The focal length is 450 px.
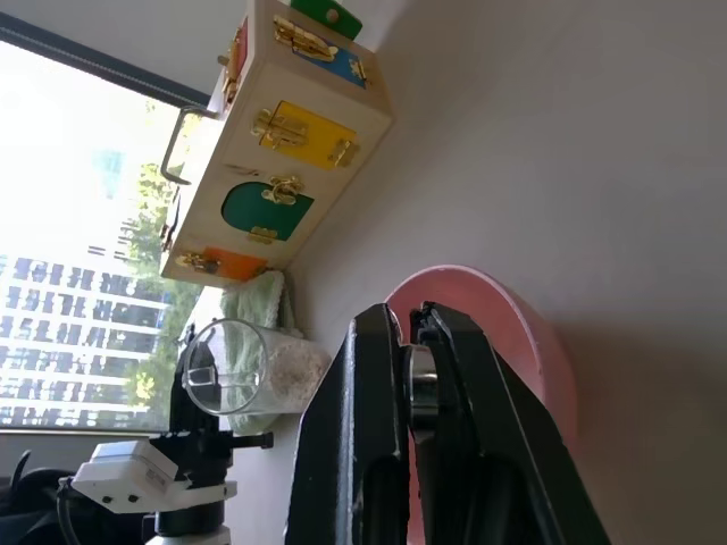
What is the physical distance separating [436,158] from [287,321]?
0.220 meters

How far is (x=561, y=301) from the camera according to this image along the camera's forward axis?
209 mm

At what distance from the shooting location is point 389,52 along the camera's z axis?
419mm

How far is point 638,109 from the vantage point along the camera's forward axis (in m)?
0.205

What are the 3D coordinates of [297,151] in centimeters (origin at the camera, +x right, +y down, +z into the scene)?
(-5.2, -10.0, 37.0)

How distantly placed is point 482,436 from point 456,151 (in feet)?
0.905

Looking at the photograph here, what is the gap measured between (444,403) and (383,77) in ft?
1.259

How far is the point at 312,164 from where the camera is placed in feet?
1.258

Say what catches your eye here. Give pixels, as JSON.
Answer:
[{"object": "bowl", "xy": [516, 329]}]

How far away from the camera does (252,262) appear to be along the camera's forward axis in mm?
486

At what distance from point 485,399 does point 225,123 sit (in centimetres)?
33.1

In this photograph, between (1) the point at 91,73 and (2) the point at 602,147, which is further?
(1) the point at 91,73

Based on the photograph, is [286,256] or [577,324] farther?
[286,256]

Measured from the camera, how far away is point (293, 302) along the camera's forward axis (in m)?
0.468

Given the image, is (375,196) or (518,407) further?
(375,196)

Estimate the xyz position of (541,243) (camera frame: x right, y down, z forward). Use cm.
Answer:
(9.2, -1.6, 23.0)

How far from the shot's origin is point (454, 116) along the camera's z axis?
322 mm

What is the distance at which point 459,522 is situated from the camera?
65mm
